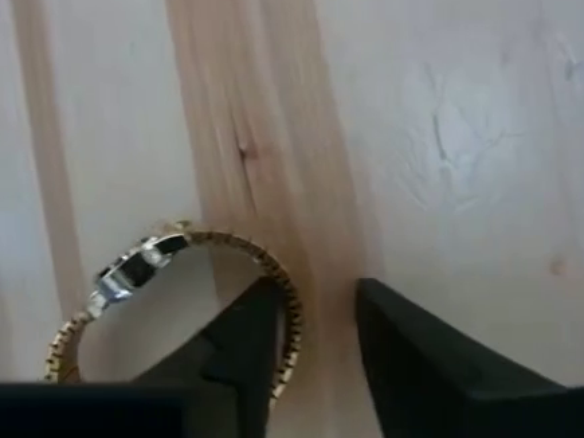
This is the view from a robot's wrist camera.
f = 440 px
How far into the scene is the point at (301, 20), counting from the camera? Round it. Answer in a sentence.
The point at (301, 20) is at a depth of 10 cm.

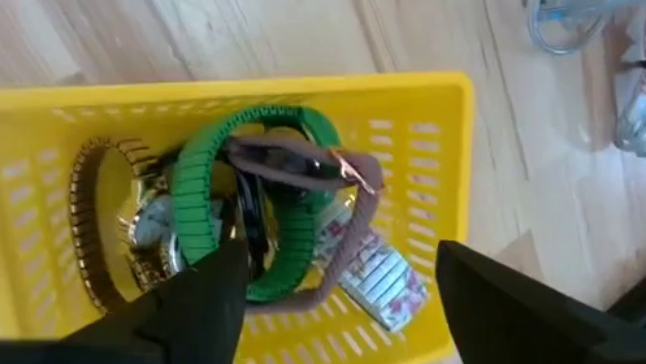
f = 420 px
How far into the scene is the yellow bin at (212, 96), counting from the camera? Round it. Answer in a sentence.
The yellow bin at (212, 96) is at a depth of 12 cm.

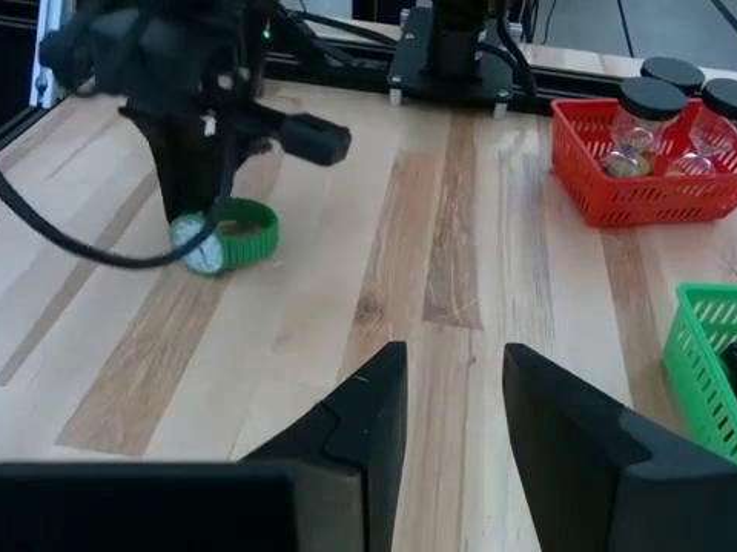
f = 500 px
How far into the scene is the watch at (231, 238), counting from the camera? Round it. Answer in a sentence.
The watch at (231, 238) is at a depth of 33 cm.

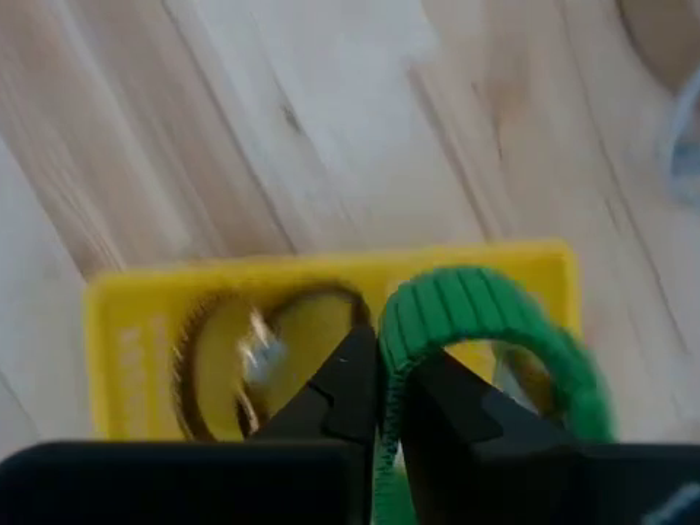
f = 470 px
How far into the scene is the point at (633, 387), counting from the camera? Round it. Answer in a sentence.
The point at (633, 387) is at a depth of 23 cm.

